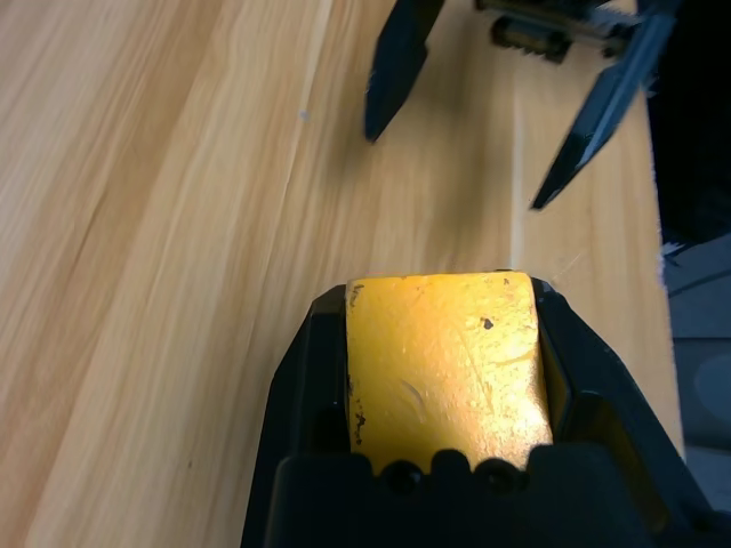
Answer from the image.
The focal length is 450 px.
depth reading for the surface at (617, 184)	29.2 cm
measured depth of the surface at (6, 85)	27.2 cm
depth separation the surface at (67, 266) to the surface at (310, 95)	4.7 cm
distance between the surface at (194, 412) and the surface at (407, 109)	22.8 cm
